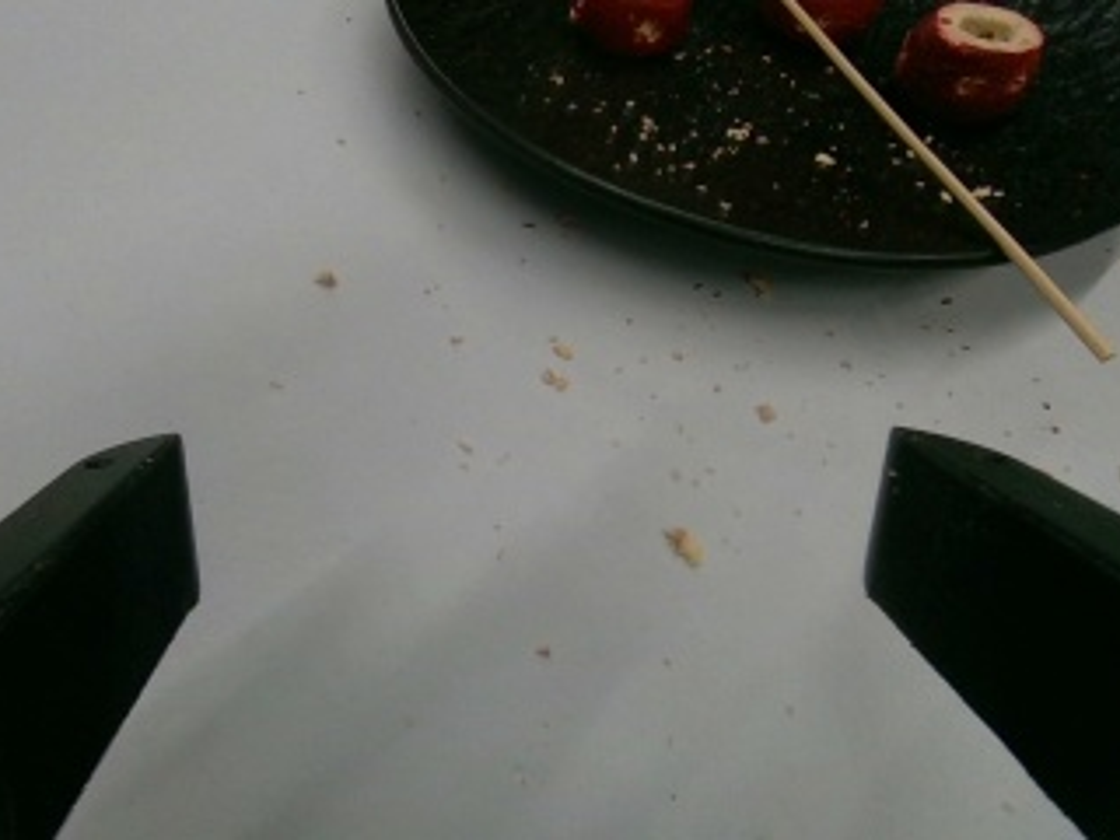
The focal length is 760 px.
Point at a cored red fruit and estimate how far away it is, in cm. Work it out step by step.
Location: (967, 61)
Edge pixels: (909, 37), (1029, 85)
Size in pixels = sqrt((1029 - 909)^2 + (85 - 37)^2) = 129 px
Real size: about 3.0 cm
Distance = focal length * real size / size in pixels = 760 * 3.0 / 129 = 17.7 cm
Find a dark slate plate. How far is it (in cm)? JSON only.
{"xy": [691, 131], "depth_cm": 18.8}
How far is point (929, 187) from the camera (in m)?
0.176
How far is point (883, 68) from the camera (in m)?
0.212
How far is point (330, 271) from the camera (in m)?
0.169
